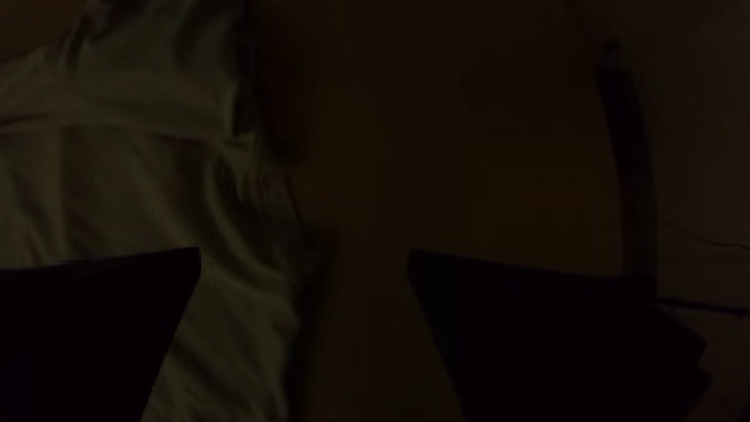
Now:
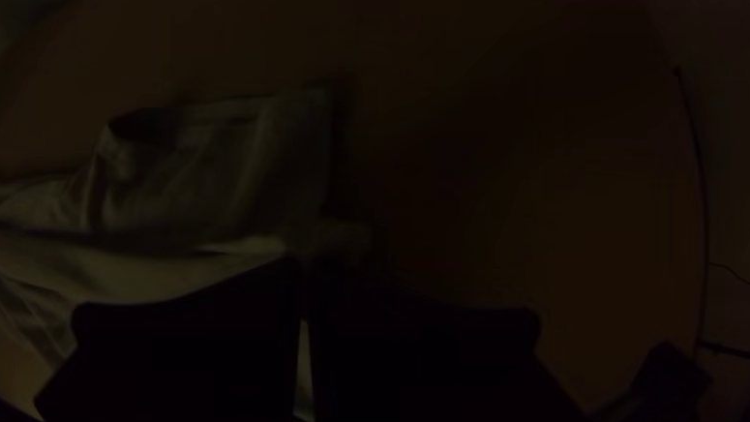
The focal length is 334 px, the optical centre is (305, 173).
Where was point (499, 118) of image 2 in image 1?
out of view
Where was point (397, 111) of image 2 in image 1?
out of view
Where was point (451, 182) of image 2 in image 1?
[336, 19]
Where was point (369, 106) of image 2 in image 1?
out of view
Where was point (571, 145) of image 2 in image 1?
[439, 5]
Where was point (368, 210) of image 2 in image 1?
[274, 36]
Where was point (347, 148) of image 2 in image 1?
[262, 1]
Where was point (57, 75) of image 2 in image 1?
out of view
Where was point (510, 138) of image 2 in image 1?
out of view
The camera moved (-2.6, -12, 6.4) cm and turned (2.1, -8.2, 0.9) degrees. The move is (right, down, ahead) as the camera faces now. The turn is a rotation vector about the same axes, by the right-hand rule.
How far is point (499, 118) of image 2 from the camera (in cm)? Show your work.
Same point in image 1: out of view, so can't triangulate
Estimated depth ≈ 17.9 cm
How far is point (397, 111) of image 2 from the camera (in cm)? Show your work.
Same point in image 1: out of view, so can't triangulate
Estimated depth ≈ 19.3 cm
